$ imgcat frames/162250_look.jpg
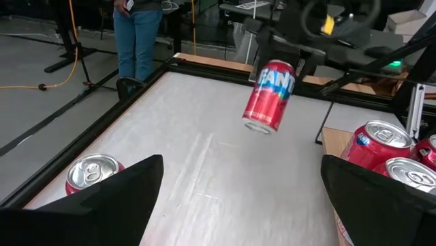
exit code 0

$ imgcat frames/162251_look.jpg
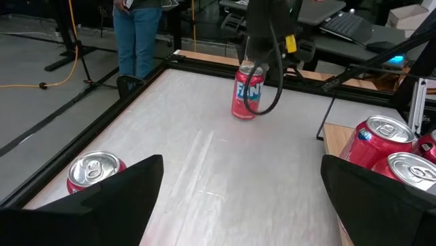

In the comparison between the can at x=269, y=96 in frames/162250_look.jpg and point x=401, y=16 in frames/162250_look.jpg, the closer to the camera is the can at x=269, y=96 in frames/162250_look.jpg.
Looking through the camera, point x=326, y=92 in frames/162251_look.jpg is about 0.66 m away.
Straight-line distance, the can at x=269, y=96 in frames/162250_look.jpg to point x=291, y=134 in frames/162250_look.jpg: 0.21 m.
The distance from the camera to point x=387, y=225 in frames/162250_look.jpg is 0.07 m.
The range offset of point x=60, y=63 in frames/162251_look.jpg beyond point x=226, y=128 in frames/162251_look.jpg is 1.91 m.
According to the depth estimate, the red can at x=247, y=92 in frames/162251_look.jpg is 0.46 m from the camera.
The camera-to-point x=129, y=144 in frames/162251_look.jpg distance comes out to 0.45 m.
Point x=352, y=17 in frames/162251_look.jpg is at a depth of 1.12 m.
